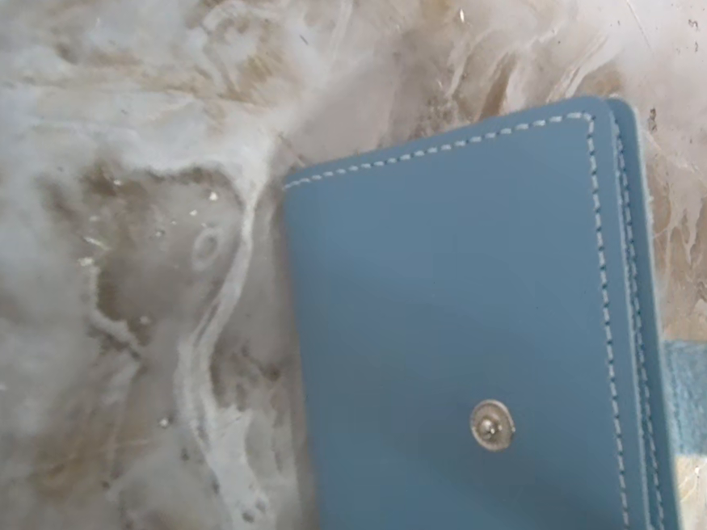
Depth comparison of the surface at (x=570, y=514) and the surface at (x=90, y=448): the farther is the surface at (x=90, y=448).
